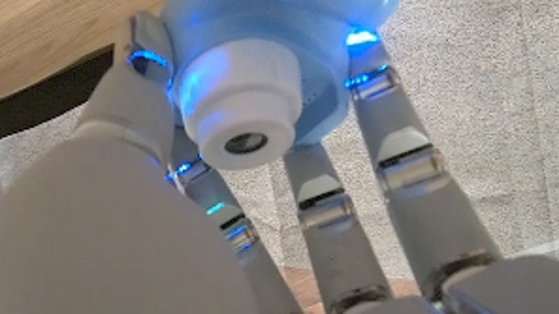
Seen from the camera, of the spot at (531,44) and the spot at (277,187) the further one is the spot at (277,187).
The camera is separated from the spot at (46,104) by 607 mm.
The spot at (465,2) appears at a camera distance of 400 mm.
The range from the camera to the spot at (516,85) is 389 mm.
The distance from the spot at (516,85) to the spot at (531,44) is 28 mm.
